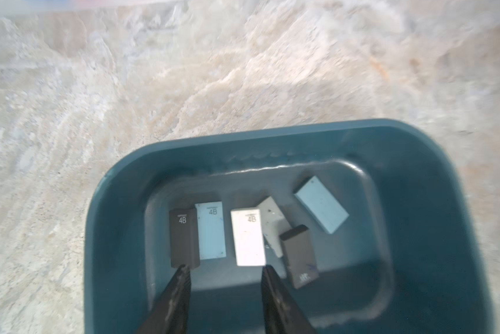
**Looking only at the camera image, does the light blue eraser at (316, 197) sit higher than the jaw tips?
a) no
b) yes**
b)

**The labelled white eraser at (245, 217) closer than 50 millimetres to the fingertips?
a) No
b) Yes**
a)

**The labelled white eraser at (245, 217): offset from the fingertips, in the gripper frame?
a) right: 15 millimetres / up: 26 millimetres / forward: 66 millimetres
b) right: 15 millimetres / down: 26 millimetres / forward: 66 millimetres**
b)

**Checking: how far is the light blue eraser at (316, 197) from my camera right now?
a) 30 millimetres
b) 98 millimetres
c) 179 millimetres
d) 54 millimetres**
c)

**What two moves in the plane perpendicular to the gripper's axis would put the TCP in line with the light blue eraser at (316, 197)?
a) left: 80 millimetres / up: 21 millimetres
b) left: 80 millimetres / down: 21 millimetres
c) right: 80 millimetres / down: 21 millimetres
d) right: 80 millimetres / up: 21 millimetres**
c)

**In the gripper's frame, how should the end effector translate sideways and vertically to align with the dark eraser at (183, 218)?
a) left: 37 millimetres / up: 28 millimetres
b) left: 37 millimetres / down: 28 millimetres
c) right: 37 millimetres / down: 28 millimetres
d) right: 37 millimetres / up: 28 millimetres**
b)

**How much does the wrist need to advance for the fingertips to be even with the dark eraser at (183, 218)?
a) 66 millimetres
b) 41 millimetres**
a)

